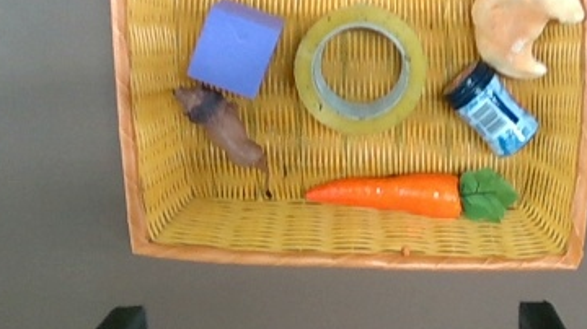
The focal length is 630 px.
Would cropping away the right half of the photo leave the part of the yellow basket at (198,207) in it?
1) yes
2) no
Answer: 1
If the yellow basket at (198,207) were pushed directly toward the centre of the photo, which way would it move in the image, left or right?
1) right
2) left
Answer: 1
